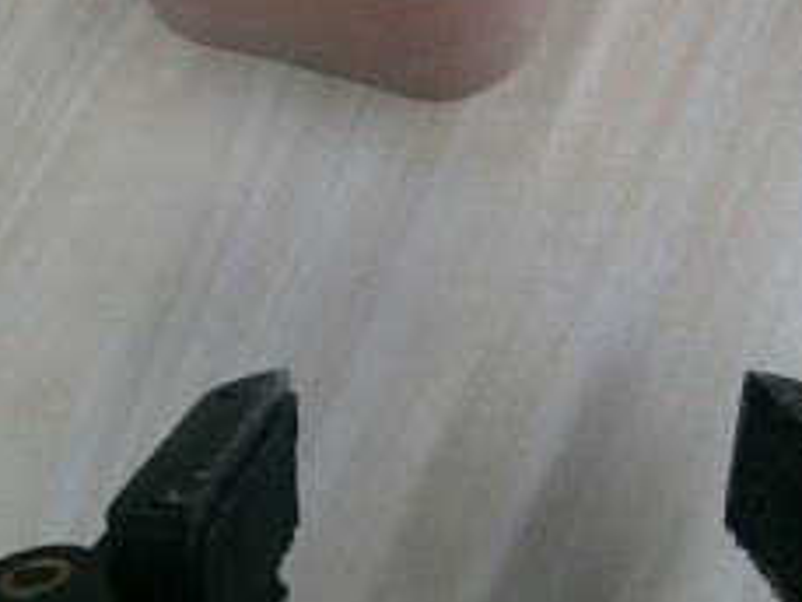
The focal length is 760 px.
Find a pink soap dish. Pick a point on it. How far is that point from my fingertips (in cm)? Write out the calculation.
Where the fingertips would meet: pixel (513, 428), depth ≈ 11.4 cm
Pink soap dish: pixel (418, 26), depth ≈ 13.3 cm
Ahead = object depth − fingertip depth = 13.3 − 11.4 = 1.9 cm
Right of the fingertips ≈ -1.5 cm
Down from the fingertips ≈ -6.9 cm
Total distance = √(ahead² + right² + down²) = √(1.9² + (-1.5)² + (-6.9)²) = 7.3 cm
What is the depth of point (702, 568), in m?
0.136
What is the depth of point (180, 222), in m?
0.153
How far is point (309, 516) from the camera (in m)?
0.142
